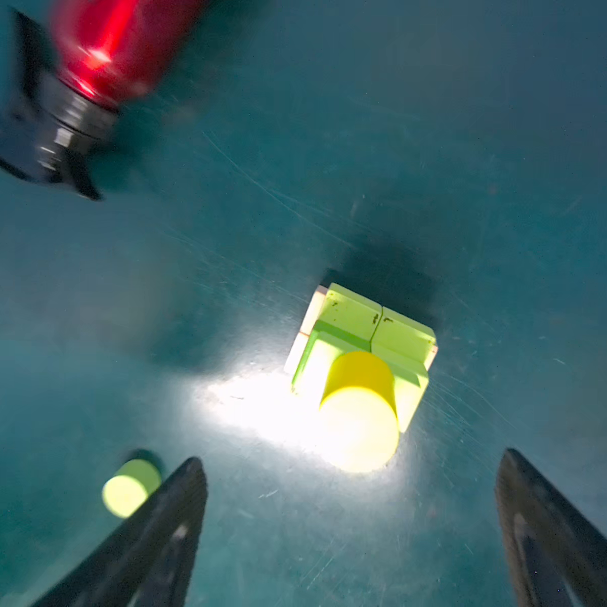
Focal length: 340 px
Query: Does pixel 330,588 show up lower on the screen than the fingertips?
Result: yes
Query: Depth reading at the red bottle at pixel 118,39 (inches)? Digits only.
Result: 5.9
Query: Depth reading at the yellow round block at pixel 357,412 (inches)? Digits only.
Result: 4.7
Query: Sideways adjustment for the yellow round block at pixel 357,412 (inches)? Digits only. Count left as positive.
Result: -0.3
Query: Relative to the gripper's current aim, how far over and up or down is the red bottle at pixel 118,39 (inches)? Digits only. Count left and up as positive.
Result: +3.8, +4.3
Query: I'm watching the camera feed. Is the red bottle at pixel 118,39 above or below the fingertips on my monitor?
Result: above
